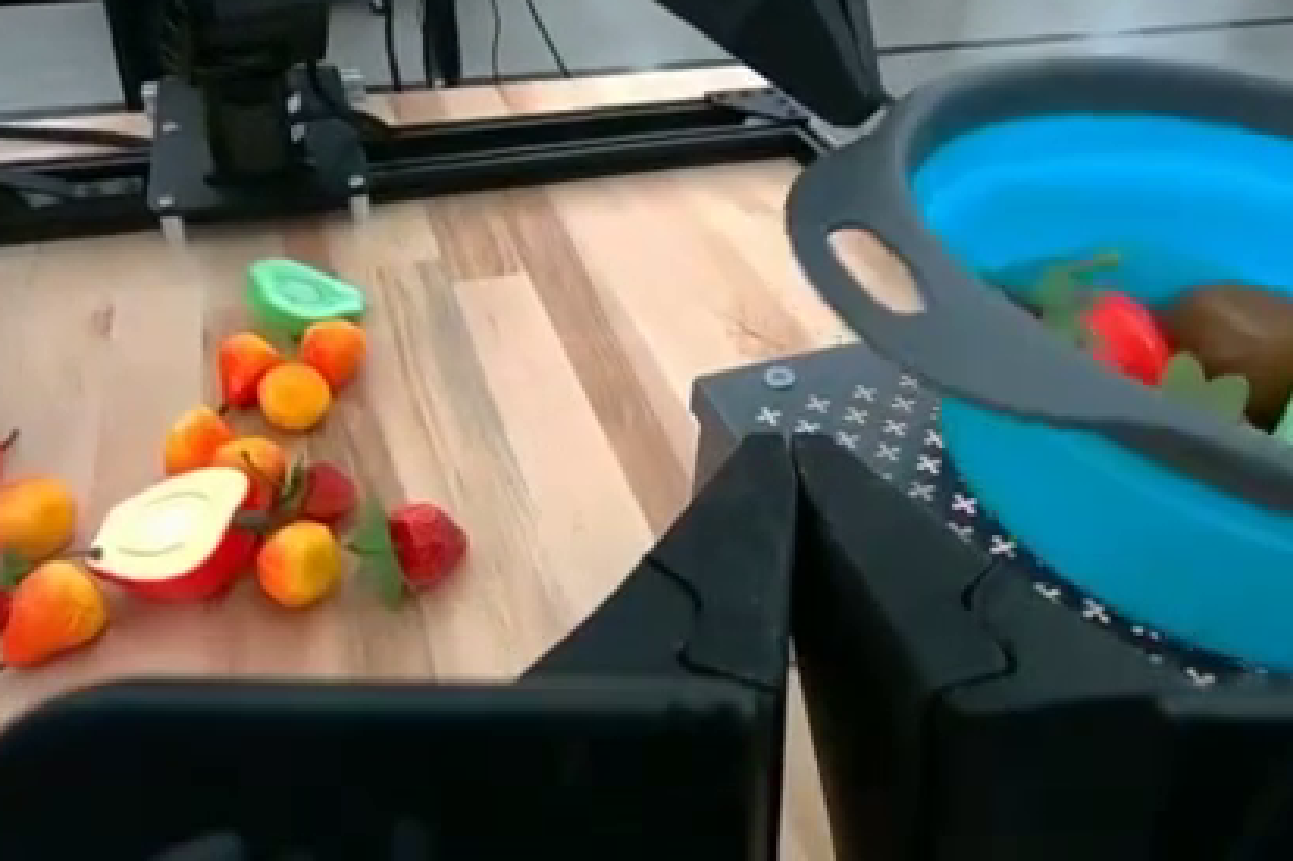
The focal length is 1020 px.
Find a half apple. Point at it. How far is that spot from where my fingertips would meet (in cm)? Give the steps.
Where the fingertips would meet: pixel (792, 476), depth: about 10.9 cm
Half apple: pixel (173, 546), depth: about 37.1 cm
Forward = object depth - fingertip depth = 37.1 - 10.9 = 26.2 cm
Right of the fingertips: about -20.1 cm
Down from the fingertips: about 7.1 cm
Distance = sqrt(forward^2 + right^2 + down^2) = sqrt(26.2^2 + (-20.1)^2 + 7.1^2) = 33.8 cm
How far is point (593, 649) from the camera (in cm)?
6.2
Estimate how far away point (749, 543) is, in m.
0.076
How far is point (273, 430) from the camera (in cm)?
46.6
